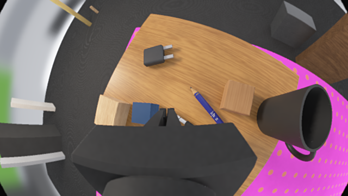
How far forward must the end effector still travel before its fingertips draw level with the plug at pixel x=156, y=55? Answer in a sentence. The forward distance from the fingertips along the tool axis to the plug at pixel x=156, y=55 is 4.0 inches.
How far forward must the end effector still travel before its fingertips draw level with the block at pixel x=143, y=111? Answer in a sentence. The forward distance from the fingertips along the tool axis to the block at pixel x=143, y=111 is 1.5 inches.
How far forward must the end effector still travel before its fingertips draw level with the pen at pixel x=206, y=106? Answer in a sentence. The forward distance from the fingertips along the tool axis to the pen at pixel x=206, y=106 is 1.5 inches.
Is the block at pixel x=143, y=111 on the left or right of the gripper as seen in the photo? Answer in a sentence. With the gripper as reference, the block at pixel x=143, y=111 sits to the left.
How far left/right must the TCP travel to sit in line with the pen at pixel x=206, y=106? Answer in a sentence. To be in line with the pen at pixel x=206, y=106, the fingertips should slide 2.4 inches right.
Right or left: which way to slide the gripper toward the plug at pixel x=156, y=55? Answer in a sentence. With the gripper as reference, the plug at pixel x=156, y=55 sits to the left.
